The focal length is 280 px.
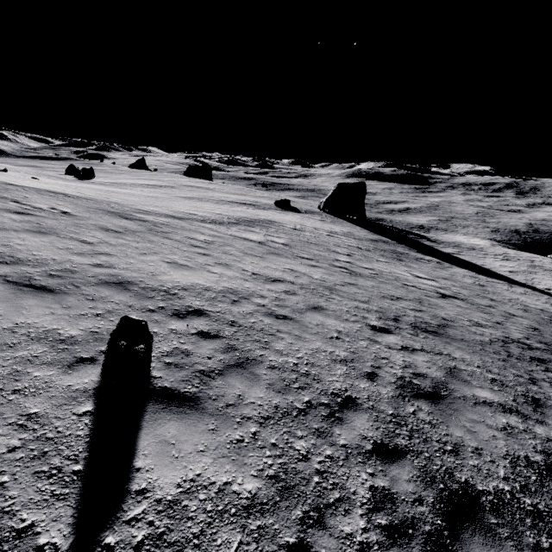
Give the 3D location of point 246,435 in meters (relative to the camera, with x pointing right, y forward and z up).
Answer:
(-0.46, 4.27, -2.46)

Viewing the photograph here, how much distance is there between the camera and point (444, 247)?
3681 centimetres

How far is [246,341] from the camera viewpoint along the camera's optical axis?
6.49 m

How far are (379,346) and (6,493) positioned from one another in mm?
7717

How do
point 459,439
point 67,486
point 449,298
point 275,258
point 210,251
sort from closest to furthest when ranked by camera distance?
point 67,486, point 459,439, point 210,251, point 275,258, point 449,298

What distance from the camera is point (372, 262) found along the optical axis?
1845 centimetres

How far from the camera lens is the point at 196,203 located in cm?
2927

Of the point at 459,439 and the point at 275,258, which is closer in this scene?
the point at 459,439

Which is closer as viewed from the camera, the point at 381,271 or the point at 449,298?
the point at 449,298

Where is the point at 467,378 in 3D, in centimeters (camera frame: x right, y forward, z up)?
(527, 759, -281)

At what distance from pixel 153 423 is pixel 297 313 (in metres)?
5.25

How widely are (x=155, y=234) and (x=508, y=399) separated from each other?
44.6 ft

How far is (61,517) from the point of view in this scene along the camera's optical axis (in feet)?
9.12

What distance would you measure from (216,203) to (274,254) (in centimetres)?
2269

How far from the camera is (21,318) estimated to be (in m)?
5.11

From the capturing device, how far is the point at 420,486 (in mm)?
4297

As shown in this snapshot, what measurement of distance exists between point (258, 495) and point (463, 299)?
15.8m

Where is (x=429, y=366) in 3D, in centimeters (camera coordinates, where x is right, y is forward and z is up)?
(425, 761, -251)

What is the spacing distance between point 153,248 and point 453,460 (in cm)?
1059

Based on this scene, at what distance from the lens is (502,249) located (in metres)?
42.6

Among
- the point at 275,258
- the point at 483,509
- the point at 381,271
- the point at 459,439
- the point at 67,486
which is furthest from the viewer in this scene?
the point at 381,271

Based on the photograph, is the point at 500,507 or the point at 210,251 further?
the point at 210,251

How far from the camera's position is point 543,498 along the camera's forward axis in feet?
15.3
